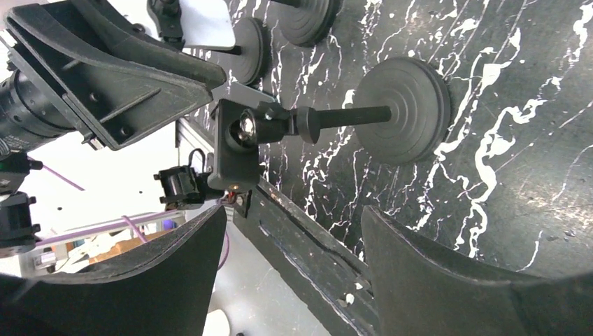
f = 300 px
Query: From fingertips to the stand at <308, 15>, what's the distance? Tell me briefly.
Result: The gap from the gripper tips to the stand at <308, 15> is around 33.1 cm.
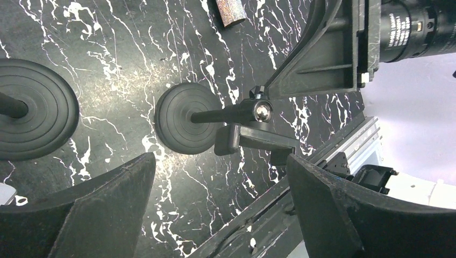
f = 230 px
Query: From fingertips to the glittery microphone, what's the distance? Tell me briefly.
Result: The gap from the gripper tips to the glittery microphone is around 30.3 cm.
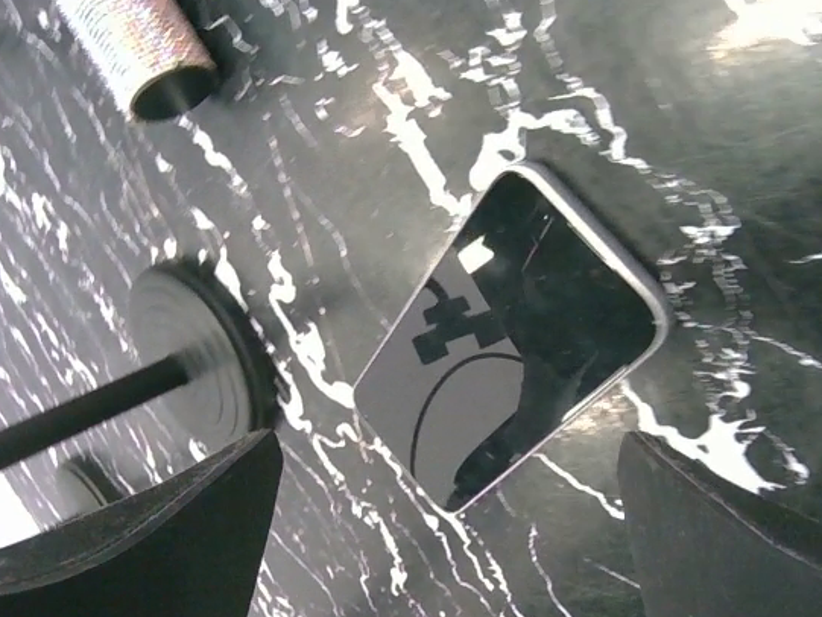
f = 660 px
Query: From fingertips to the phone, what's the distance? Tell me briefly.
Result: The gap from the gripper tips to the phone is around 8.0 cm.
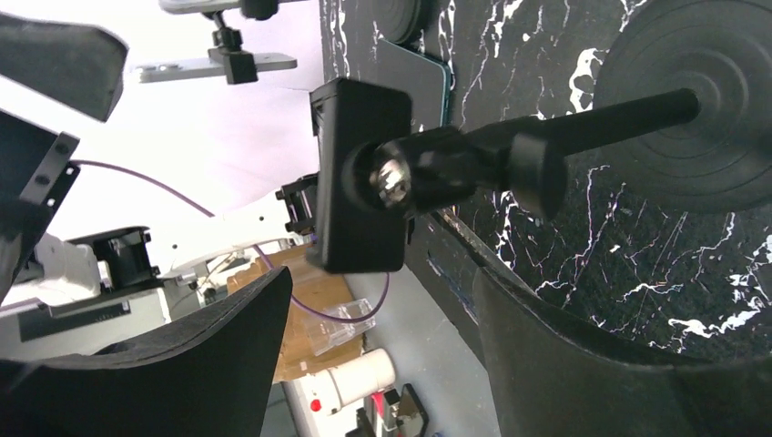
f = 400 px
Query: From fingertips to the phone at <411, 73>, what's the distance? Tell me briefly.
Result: The gap from the gripper tips to the phone at <411, 73> is around 34.0 cm.
